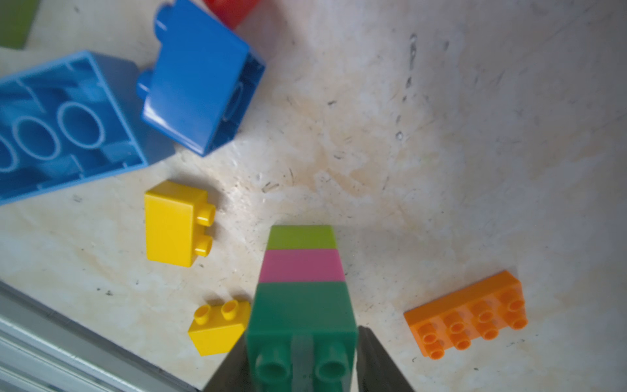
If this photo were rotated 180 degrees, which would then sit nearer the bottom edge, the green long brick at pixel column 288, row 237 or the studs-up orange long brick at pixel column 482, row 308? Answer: the green long brick
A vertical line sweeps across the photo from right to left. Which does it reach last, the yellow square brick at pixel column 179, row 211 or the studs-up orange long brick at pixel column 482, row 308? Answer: the yellow square brick
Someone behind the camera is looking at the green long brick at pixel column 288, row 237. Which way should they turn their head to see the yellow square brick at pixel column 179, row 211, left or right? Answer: left
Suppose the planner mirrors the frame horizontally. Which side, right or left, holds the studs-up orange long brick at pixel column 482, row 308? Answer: left
